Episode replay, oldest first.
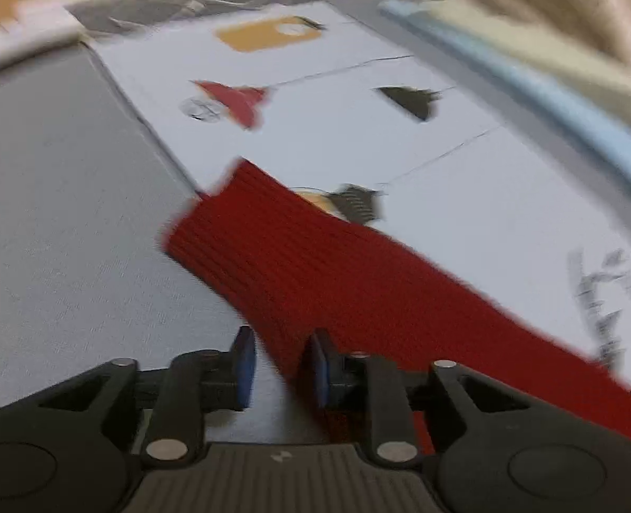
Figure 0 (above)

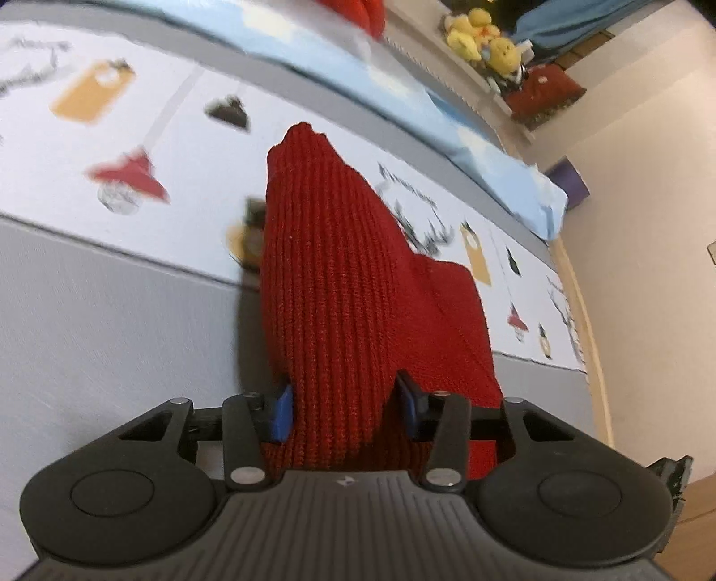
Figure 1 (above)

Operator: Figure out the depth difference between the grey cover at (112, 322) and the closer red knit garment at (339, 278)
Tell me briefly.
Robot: Roughly 3.6 cm.
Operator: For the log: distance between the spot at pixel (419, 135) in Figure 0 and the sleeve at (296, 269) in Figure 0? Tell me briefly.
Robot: approx 17.9 cm
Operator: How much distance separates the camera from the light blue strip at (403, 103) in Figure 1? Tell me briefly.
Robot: Roughly 62.6 cm.
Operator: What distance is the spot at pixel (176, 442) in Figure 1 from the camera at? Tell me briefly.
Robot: I'd say 6.8 cm.
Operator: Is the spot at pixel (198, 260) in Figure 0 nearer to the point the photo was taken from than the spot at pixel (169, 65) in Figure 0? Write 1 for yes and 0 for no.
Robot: 1
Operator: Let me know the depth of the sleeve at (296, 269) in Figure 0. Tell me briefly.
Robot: It's 18.9 cm away.
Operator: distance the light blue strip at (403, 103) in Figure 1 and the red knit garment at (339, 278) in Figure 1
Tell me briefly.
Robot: Roughly 63.9 cm in a straight line.
